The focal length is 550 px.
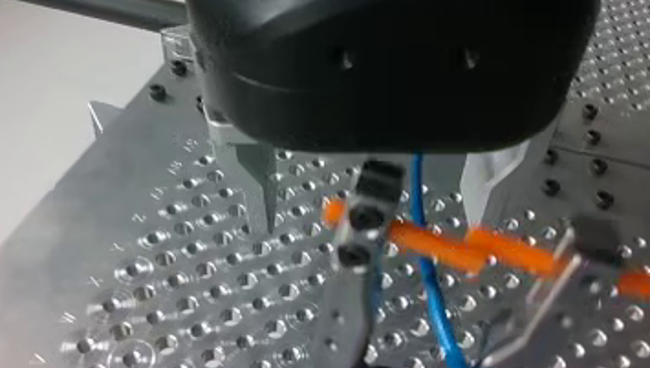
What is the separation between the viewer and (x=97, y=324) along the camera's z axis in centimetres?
23.1

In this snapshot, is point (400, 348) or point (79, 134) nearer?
point (400, 348)

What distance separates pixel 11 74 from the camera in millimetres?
1548

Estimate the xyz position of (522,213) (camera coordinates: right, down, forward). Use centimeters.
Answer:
(11.0, 1.6, 30.7)

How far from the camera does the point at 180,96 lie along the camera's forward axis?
0.35 m

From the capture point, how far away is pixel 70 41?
1666 mm

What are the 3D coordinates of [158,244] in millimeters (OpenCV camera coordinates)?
(-79, 29, 264)

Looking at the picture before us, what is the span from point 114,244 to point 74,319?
4.1cm

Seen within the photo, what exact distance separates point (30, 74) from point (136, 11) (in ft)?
4.12

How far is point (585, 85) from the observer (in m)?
0.41

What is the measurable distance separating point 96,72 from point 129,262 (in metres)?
1.47

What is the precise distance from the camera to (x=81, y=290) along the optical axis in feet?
0.80

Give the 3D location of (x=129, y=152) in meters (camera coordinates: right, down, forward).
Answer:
(-0.108, -0.017, 0.308)

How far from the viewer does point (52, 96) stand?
1.50 meters

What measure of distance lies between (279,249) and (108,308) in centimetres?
7.9

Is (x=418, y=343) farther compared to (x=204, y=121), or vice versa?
(x=204, y=121)

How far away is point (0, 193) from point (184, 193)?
1.18m

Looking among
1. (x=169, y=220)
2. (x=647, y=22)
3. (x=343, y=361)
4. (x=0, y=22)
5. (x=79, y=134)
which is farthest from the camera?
(x=0, y=22)

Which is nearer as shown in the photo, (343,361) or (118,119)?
(343,361)

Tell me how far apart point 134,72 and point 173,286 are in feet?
4.81

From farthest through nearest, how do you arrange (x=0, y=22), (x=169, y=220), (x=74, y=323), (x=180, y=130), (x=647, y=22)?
1. (x=0, y=22)
2. (x=647, y=22)
3. (x=180, y=130)
4. (x=169, y=220)
5. (x=74, y=323)

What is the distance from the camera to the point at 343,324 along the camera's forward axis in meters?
0.08

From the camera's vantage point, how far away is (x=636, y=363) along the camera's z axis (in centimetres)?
24.4
